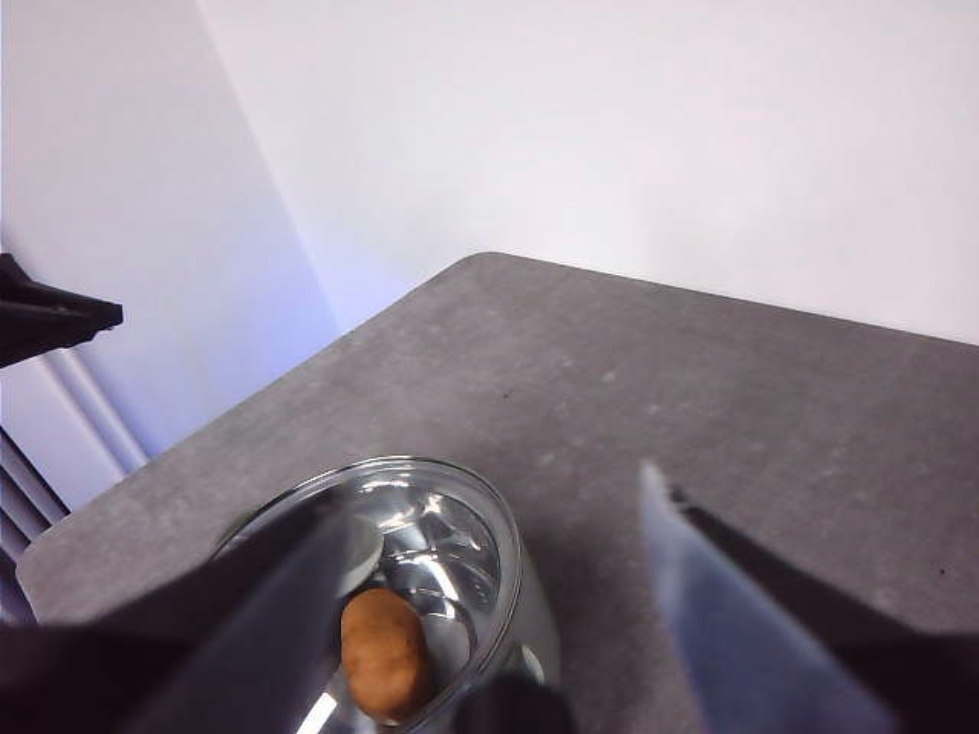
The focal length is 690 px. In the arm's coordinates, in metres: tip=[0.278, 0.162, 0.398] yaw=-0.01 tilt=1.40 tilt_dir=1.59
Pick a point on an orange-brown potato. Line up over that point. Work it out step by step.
Orange-brown potato: at (383, 656)
Where the gripper would land: below the picture
Error right in the picture ≈ -0.121 m
Error up in the picture ≈ 0.180 m
Picture right, in the arm's axes = (cos(yaw), sin(yaw)) = (cos(-0.01), sin(-0.01)) = (1.000, -0.010)
Picture up, in the arm's axes = (-sin(yaw), cos(yaw)) = (0.010, 1.000)
Move = error right × picture right + error up × picture up = -0.121 × (1.000, -0.010) + 0.180 × (0.010, 1.000) = (-0.119, 0.181) m
Target = tip + move = (0.278, 0.162) + (-0.119, 0.181) = (0.159, 0.343) m
Distance to move = √((-0.119)² + 0.181²) = 0.217 m
Lined up already (within 0.02 m)? 0.217 ≥ 0.02, so no
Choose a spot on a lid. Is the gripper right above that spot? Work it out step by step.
Lid: at (436, 535)
Where the gripper would land: below the picture
Error right in the picture ≈ -0.097 m
Error up in the picture ≈ 0.289 m
Picture right, in the arm's axes = (cos(yaw), sin(yaw)) = (cos(-0.01), sin(-0.01)) = (1.000, -0.010)
Picture up, in the arm's axes = (-sin(yaw), cos(yaw)) = (0.010, 1.000)
Move = error right × picture right + error up × picture up = -0.097 × (1.000, -0.010) + 0.289 × (0.010, 1.000) = (-0.094, 0.290) m
Target = tip + move = (0.278, 0.162) + (-0.094, 0.290) = (0.184, 0.452) m
Distance to move = √((-0.094)² + 0.290²) = 0.305 m
Lined up (within 0.02 m)? 0.305 ≥ 0.02, so no
